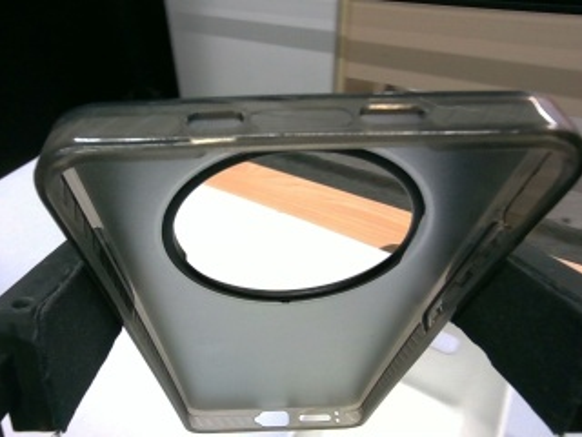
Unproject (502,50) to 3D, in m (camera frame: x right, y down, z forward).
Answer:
(0.616, -0.493, 1.211)

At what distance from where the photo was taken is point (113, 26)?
4.437ft

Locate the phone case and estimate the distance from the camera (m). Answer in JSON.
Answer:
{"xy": [306, 346], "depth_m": 0.098}

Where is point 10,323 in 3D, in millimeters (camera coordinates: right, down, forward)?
(-44, 17, 58)

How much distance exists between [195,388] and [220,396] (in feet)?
0.042

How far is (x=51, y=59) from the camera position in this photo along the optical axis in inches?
46.70

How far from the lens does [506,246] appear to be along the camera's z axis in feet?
0.233

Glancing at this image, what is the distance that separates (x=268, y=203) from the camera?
0.529 meters

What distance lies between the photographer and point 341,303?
3.32 inches

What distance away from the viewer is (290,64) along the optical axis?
152.0 centimetres

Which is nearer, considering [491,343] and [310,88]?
[491,343]

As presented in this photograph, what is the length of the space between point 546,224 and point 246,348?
1490mm

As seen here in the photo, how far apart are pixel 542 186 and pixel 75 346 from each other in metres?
0.083

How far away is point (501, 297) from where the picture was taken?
0.082m

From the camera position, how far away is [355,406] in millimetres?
148

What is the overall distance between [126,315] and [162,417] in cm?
27.2

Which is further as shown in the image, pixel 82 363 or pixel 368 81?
pixel 368 81

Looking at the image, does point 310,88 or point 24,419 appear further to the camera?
point 310,88
